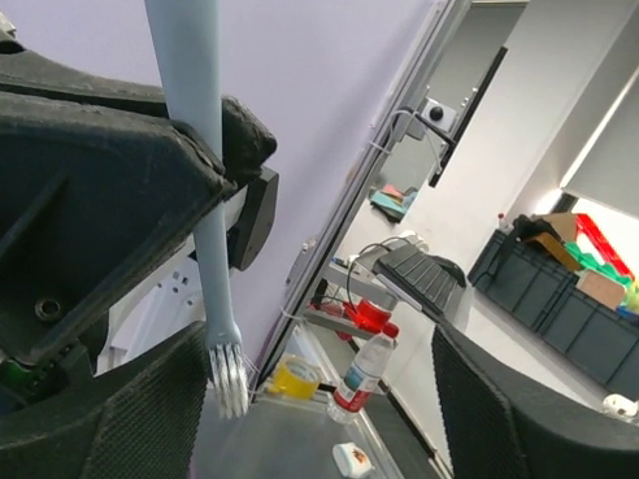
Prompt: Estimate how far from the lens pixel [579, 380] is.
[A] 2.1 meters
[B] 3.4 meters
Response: A

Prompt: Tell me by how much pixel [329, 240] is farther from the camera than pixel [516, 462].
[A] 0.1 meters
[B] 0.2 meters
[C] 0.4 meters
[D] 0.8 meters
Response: D

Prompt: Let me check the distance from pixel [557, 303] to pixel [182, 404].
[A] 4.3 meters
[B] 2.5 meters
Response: B

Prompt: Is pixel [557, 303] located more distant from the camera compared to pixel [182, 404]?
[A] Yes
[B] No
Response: A

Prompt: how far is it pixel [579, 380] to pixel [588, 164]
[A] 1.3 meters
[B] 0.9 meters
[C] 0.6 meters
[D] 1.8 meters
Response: A

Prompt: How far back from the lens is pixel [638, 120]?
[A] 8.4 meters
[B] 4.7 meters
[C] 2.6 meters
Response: C

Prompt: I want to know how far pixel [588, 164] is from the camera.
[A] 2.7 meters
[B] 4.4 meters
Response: A

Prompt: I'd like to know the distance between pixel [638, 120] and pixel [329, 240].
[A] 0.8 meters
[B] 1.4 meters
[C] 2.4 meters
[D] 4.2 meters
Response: C

